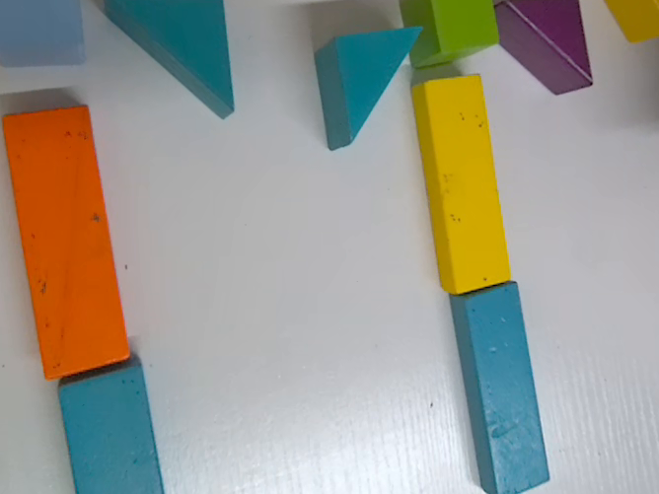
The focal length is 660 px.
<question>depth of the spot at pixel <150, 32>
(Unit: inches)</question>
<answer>Around 9.3in</answer>
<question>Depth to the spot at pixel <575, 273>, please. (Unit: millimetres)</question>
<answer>Around 328mm</answer>
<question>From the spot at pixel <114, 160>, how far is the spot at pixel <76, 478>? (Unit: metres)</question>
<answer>Around 0.109m</answer>
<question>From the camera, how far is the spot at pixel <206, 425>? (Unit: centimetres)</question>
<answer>Around 27.6cm</answer>
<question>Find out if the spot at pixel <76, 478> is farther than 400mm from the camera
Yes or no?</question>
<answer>No</answer>
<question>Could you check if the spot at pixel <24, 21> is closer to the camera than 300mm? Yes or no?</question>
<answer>Yes</answer>
